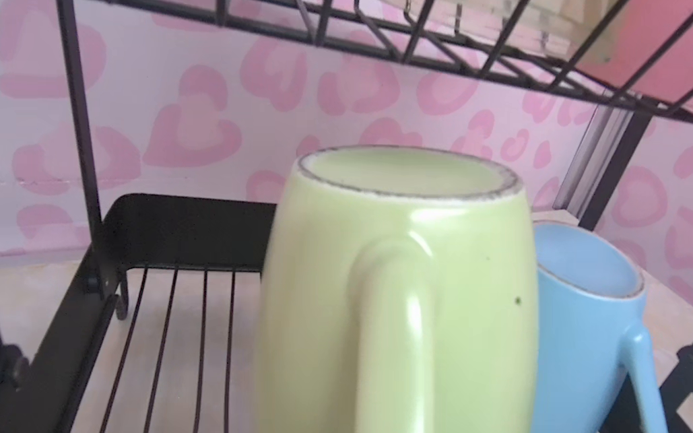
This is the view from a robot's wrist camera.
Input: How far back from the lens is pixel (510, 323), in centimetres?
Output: About 9.3 cm
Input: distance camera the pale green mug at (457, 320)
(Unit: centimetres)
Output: About 8.8 cm
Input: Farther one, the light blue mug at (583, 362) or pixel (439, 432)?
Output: The light blue mug at (583, 362)
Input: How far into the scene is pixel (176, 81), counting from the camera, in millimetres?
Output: About 340 mm
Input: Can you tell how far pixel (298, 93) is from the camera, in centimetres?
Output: About 37.9 cm
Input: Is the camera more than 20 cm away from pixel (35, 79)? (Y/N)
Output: Y
